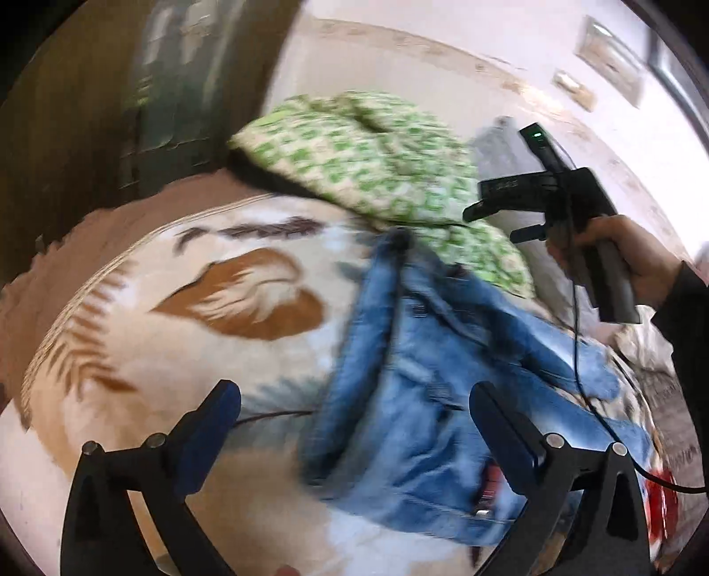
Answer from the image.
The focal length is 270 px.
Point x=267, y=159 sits sixteen inches from the camera.
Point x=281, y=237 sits fourteen inches from the camera.
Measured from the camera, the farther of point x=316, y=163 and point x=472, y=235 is point x=472, y=235.
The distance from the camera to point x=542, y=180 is seven inches.
